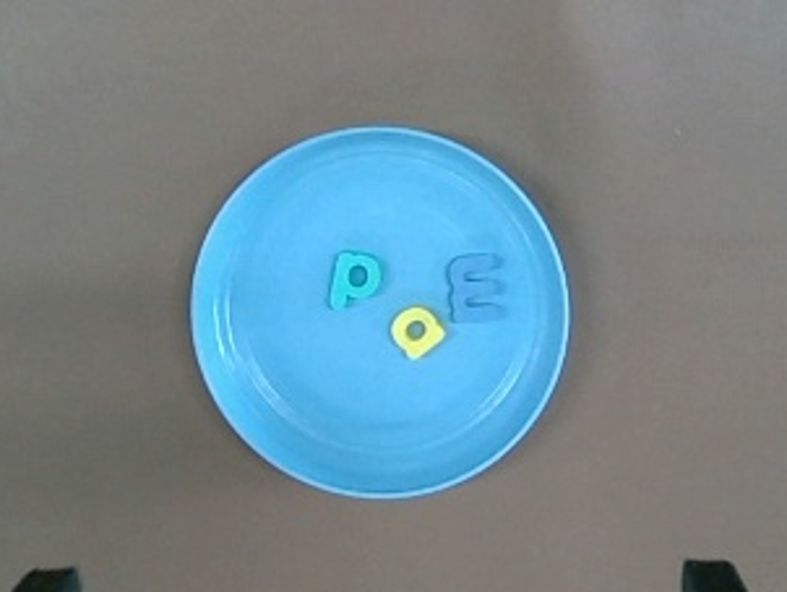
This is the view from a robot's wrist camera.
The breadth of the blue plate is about 20 centimeters.
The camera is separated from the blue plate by 55 centimeters.
